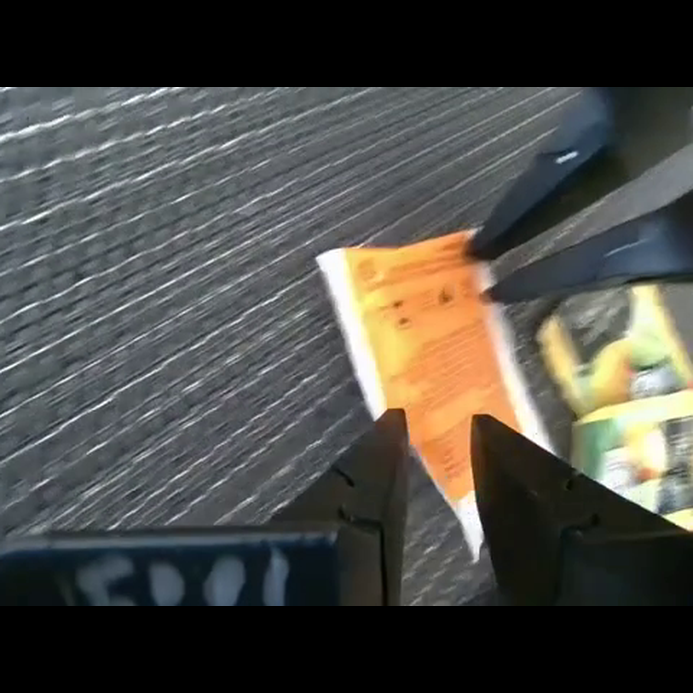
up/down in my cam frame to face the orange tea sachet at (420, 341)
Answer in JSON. {"value": "up"}
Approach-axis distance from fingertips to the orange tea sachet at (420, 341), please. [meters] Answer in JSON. {"value_m": 0.030}
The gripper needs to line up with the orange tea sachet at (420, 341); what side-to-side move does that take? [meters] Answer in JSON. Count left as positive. {"left_m": 0.005}
